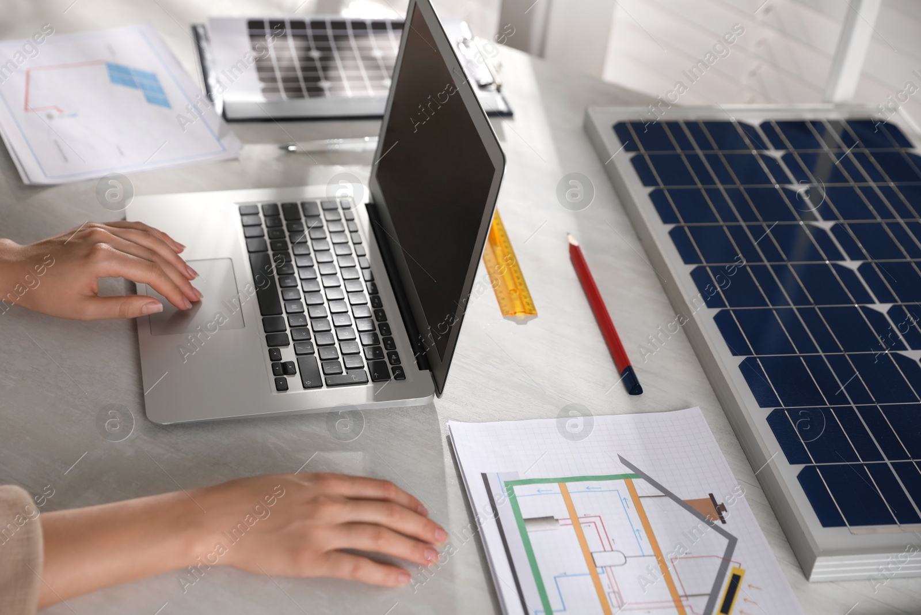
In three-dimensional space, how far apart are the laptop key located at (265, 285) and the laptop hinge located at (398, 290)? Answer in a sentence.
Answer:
A string stretched from the laptop key located at (265, 285) to the laptop hinge located at (398, 290) would measure 147 mm.
